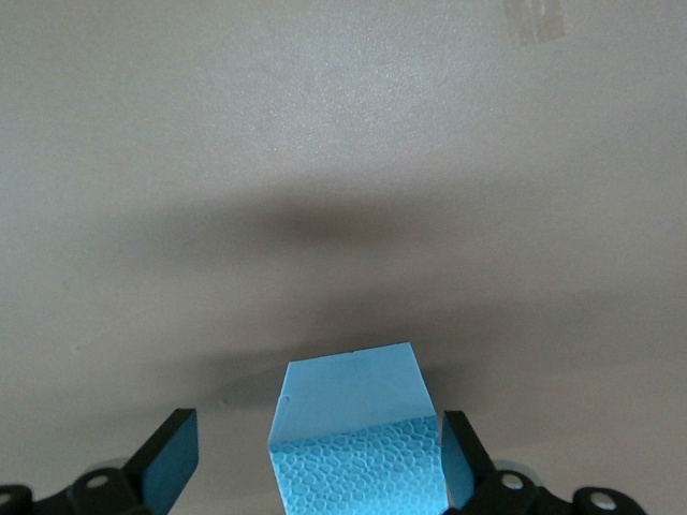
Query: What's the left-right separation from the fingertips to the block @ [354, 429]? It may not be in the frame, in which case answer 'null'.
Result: right 1.3 centimeters
